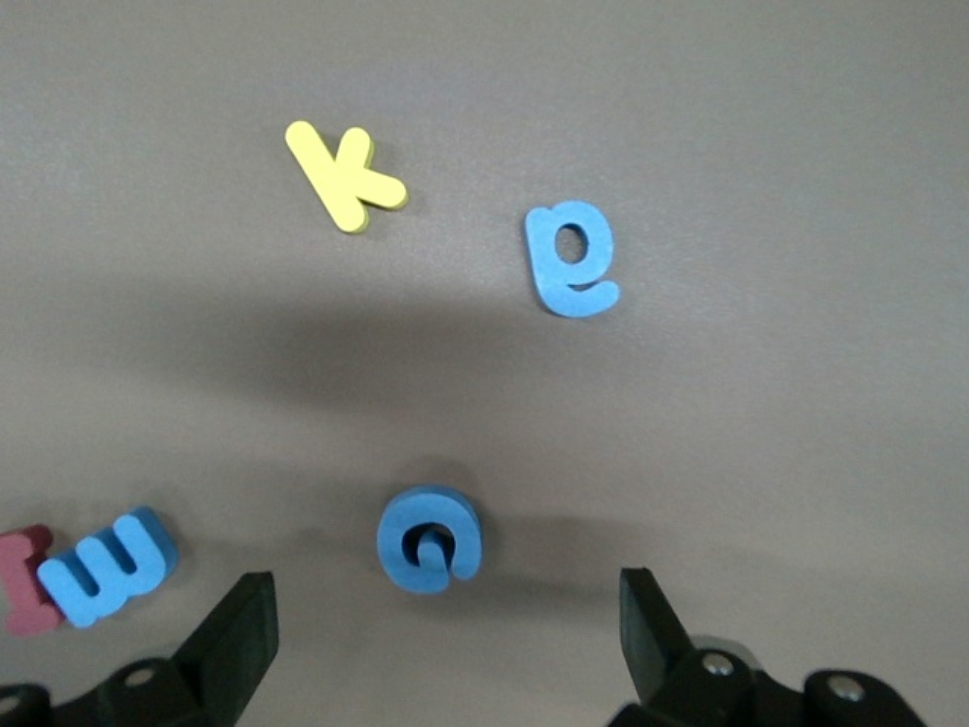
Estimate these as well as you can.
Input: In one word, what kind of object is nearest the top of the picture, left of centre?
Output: Letter
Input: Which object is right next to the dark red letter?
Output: A blue letter is right next to the dark red letter.
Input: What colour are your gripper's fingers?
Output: Black
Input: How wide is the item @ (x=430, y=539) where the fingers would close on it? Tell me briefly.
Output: I'd put it at 3.2 centimetres.
